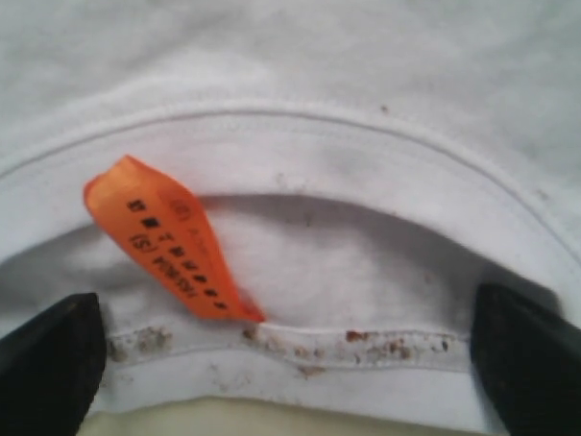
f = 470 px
I'm trying to figure out if the point at <143, 352> or the point at <124, 39> is closer to the camera. Which?
Answer:
The point at <124, 39>, by the look of it.
I'm trying to figure out if the point at <448, 396> or the point at <147, 93> is closer to the camera. Which?
Answer:
The point at <147, 93>, by the look of it.
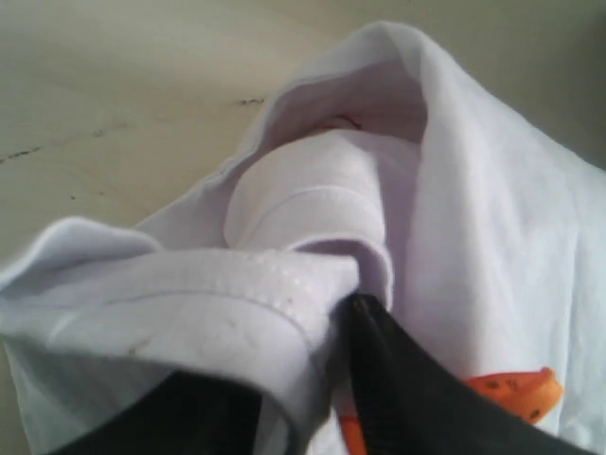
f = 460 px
I'm trying to figure out if the point at <114, 41> or the point at <432, 395> is closer to the camera. Which?
Answer:
The point at <432, 395>, by the look of it.
I'm trying to figure out if the point at <255, 382> or the point at <244, 83> is closer to the camera. Which?
Answer:
The point at <255, 382>, by the look of it.
